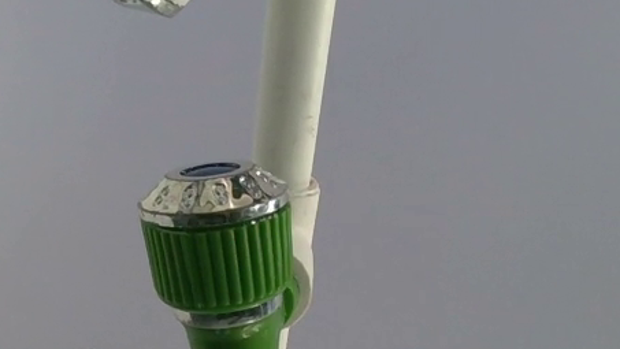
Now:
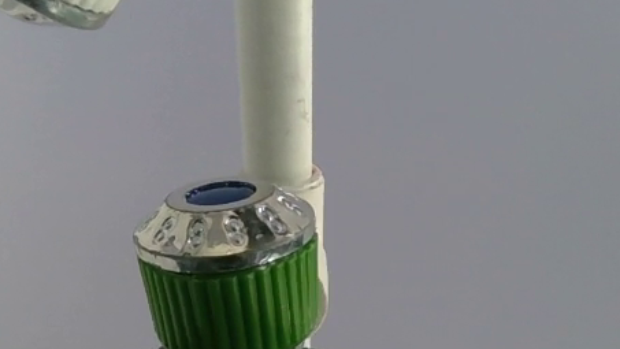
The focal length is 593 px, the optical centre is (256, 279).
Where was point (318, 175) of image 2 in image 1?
[315, 186]
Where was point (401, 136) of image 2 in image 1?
[385, 179]
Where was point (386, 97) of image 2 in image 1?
[375, 141]
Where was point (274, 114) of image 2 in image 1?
[285, 123]
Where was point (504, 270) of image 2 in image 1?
[465, 316]
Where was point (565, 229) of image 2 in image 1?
[526, 285]
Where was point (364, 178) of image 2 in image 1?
[346, 213]
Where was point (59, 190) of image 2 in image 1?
[52, 185]
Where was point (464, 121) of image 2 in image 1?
[444, 173]
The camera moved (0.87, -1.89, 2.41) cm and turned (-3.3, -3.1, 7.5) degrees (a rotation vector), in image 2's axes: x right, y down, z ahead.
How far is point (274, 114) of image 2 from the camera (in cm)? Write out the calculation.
Same point in image 1: (285, 123)
Lens distortion: small
Without the rotation = (285, 123) rotated by (3.3, 3.1, -7.5) degrees = (295, 81)
Disparity in y = 81 - 114 = -33 px
Pixels from centre = 81 - 279 = -198 px
Depth = (focal length * move down - pixels from centre * move ahead) / disparity = (593 * (-1.89) - (-198) * 2.41) / (-33) = (-1120.77 - (-477.18)) / (-33) = -643.59 / (-33) = 19.5 cm
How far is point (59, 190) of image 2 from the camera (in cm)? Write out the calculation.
Same point in image 1: (52, 185)
Lens distortion: small
Without the rotation = (52, 185) rotated by (3.3, 3.1, -7.5) degrees = (73, 177)
Disparity in x = 73 - 59 = 14 px
Pixels from centre = 73 - 256 = -183 px
Depth = (focal length * move right - pixels from centre * move ahead) / disparity = (593 * 0.87 - (-183) * 2.41) / 14 = (515.91 - (-441.03)) / 14 = 956.94 / 14 = 68.4 cm
